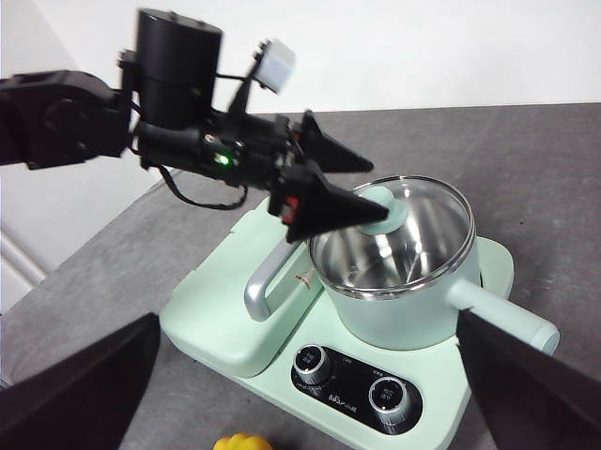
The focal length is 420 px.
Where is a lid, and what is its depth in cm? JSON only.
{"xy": [430, 227], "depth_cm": 39.3}
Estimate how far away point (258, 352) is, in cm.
43.0
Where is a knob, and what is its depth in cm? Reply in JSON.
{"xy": [312, 361], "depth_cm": 40.5}
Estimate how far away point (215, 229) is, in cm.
77.1
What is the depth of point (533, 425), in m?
0.087
